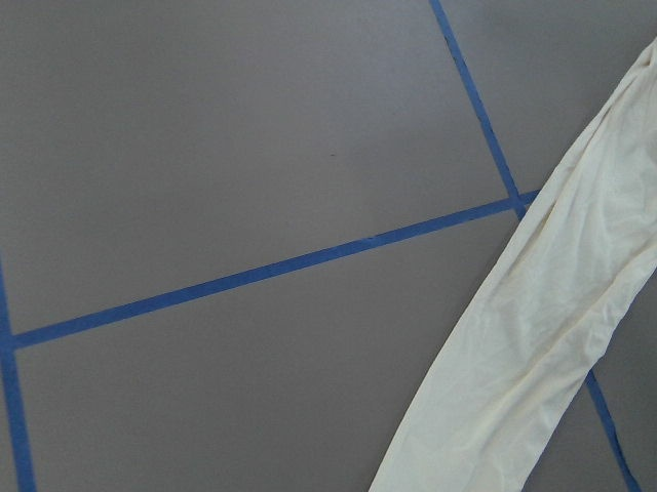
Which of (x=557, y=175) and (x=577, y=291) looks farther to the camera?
(x=557, y=175)

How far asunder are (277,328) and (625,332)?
11.35 inches

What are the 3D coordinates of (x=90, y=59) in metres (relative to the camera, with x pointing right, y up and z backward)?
(-0.190, 0.151, -0.380)

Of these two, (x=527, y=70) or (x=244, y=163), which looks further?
(x=527, y=70)

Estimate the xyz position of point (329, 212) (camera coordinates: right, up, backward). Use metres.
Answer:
(0.000, 0.029, -0.380)

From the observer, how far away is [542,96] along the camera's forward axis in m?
0.443

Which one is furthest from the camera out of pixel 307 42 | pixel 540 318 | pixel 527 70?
pixel 527 70

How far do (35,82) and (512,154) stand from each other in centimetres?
39.6

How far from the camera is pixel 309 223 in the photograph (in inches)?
14.76

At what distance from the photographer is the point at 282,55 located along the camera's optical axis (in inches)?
16.11

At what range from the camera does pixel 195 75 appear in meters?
0.391

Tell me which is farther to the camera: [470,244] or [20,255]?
[470,244]

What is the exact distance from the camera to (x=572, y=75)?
456 millimetres

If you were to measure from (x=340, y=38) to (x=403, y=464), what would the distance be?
1.158 feet

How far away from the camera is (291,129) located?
1.288 ft

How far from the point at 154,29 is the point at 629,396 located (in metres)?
0.492

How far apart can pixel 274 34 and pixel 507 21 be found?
0.744ft

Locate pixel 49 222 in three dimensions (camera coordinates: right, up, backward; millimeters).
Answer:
(-201, 19, -343)

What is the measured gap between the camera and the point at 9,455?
30.2 centimetres

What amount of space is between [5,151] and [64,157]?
0.041 metres

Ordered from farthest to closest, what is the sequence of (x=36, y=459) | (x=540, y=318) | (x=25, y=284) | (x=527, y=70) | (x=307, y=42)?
1. (x=527, y=70)
2. (x=307, y=42)
3. (x=540, y=318)
4. (x=25, y=284)
5. (x=36, y=459)

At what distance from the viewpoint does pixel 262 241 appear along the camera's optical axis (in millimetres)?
365

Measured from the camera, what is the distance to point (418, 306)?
1.221ft
